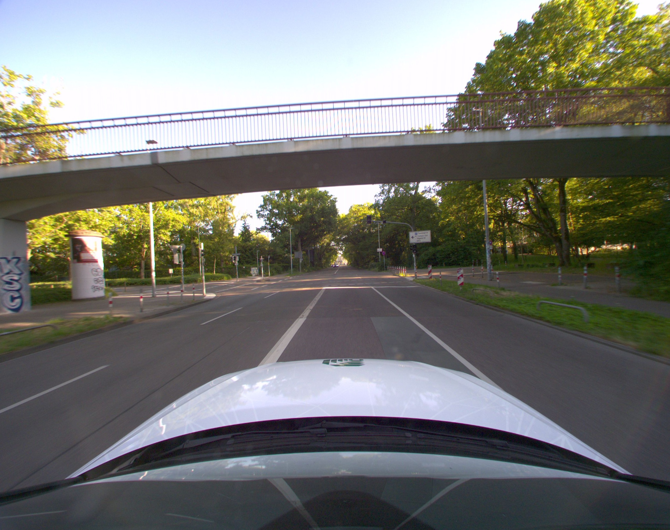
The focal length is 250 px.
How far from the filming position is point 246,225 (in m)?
51.8

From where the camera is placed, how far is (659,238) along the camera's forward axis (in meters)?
8.35

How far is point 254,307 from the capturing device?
9.91 m

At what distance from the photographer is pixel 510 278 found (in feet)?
53.1

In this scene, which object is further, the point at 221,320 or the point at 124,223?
the point at 124,223

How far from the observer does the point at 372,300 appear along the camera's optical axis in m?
10.5

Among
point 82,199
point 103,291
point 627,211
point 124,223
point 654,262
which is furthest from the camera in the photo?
point 124,223

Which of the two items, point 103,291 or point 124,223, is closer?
point 103,291

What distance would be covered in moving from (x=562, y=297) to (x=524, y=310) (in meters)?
3.41

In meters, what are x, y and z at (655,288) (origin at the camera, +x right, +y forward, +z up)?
(9.53, 7.56, -0.73)

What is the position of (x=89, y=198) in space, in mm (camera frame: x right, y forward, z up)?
(-10179, 10175, 2601)

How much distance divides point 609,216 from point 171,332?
90.2 feet

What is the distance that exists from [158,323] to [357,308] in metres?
6.61

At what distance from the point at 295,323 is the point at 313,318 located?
64cm

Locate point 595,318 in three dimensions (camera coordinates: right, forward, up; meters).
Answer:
(5.75, 5.64, -1.21)

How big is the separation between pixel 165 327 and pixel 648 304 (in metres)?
13.8

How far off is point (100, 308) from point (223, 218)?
33807 mm

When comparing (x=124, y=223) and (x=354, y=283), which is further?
(x=124, y=223)

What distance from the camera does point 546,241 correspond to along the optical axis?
102ft

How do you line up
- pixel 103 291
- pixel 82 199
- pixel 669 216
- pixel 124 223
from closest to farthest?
1. pixel 669 216
2. pixel 82 199
3. pixel 103 291
4. pixel 124 223

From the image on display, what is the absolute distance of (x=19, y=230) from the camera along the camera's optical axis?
35.0ft

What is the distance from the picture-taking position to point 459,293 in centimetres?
1130

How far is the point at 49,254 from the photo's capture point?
675 inches
